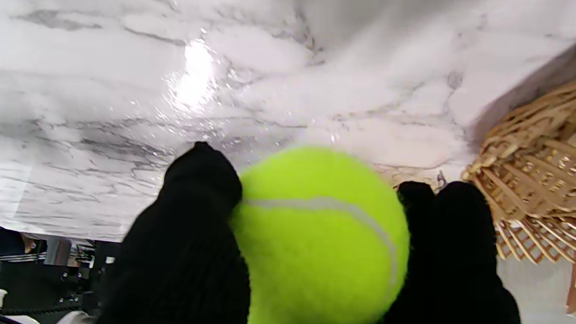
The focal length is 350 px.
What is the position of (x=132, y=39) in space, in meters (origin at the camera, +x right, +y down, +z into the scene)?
(-0.073, -0.057, 0.180)

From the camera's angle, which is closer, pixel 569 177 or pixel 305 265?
pixel 305 265

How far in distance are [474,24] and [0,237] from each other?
2.82 m

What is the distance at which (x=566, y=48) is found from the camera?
5.89 inches

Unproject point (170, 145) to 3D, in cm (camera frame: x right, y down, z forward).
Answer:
(-9.3, -1.2, 29.3)

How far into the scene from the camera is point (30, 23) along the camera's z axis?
0.581ft

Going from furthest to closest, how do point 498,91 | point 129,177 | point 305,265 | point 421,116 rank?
point 129,177, point 421,116, point 498,91, point 305,265

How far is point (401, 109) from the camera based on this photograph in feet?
0.69

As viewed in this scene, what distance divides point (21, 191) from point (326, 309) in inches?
20.19

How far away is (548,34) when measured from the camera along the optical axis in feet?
0.47

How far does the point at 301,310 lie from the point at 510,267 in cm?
77.0

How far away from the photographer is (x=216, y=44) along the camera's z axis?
17.6 cm

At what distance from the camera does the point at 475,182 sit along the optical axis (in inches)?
7.91

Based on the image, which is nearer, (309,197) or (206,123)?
(309,197)

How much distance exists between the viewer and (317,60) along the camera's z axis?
7.02 inches

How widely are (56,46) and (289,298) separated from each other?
178 mm

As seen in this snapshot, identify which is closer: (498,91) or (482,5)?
(482,5)

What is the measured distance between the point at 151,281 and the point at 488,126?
0.736ft

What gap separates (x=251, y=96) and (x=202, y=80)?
2.9 centimetres

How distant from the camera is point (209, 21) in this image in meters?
0.16

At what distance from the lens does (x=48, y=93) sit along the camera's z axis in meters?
0.24

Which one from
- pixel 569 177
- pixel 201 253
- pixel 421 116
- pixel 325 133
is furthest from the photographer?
pixel 325 133

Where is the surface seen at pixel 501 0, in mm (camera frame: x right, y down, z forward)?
(83, -63, 132)
